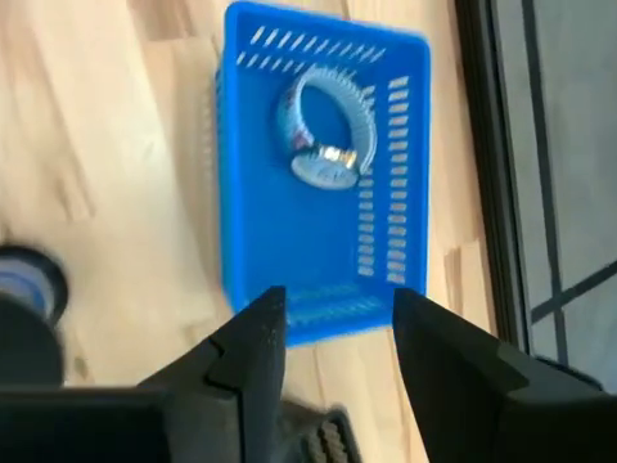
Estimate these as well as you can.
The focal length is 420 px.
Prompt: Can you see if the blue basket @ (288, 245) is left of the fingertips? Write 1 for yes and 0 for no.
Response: 1

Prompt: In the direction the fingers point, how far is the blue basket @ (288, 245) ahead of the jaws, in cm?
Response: 13.9 cm.

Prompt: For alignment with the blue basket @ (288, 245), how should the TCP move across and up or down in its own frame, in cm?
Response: Left by 1.9 cm / down by 3.9 cm.

